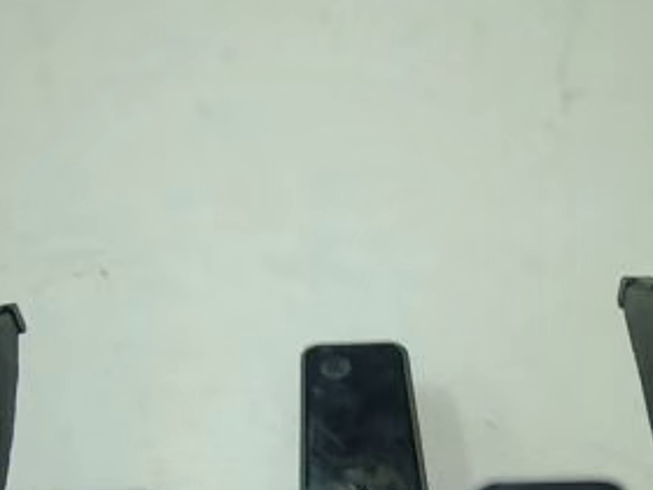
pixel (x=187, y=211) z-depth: 25.7cm
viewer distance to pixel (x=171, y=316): 21.2cm
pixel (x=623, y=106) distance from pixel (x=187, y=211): 20.1cm
